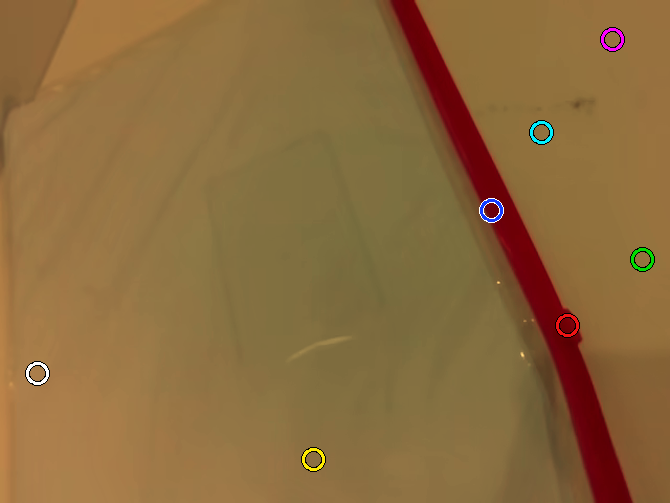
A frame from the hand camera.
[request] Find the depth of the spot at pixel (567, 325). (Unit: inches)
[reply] 8.2
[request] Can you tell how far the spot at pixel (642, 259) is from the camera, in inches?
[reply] 8.2
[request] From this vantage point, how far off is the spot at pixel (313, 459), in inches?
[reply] 8.8
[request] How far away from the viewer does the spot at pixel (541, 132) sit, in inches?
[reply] 9.4
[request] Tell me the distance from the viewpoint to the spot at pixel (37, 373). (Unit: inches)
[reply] 11.3
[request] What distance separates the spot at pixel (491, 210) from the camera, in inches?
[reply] 9.2
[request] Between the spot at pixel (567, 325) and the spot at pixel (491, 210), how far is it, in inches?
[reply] 2.0
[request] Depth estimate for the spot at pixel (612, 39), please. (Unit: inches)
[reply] 9.6
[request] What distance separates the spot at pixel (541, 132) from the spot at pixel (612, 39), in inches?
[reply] 1.8
